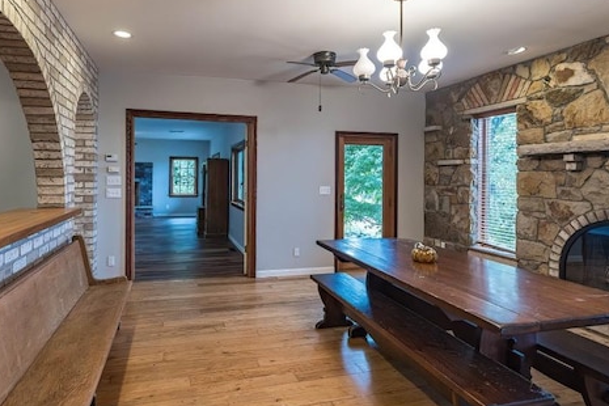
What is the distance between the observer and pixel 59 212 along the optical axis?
2.88m

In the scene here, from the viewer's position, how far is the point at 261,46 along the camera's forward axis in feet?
12.5

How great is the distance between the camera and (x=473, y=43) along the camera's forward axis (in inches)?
147

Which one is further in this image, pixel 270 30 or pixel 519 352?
pixel 270 30

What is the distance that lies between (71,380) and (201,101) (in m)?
3.75

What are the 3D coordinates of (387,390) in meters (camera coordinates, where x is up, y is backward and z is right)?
(-1.14, -2.61, 0.50)

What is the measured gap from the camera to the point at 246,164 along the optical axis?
542 centimetres

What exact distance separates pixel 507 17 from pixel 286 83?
2791mm

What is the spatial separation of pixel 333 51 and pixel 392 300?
7.56 feet

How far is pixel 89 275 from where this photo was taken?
3438mm

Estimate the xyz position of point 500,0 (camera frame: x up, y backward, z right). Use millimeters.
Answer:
(1363, -2801, 1320)

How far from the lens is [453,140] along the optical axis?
5381mm

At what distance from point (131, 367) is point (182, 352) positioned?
368mm

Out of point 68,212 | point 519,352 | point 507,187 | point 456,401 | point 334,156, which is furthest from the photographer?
point 334,156

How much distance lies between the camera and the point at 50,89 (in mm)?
2812

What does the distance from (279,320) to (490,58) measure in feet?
10.8

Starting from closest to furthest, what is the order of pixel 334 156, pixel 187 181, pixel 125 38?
pixel 125 38 → pixel 334 156 → pixel 187 181

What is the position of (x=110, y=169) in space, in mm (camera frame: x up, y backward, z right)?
(385, -4754, -2208)

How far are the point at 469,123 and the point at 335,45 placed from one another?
2263 mm

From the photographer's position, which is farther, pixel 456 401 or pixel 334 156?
pixel 334 156

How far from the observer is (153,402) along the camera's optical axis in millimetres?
2452

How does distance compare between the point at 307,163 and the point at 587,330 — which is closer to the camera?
the point at 587,330

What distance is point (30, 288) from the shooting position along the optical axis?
2.13m
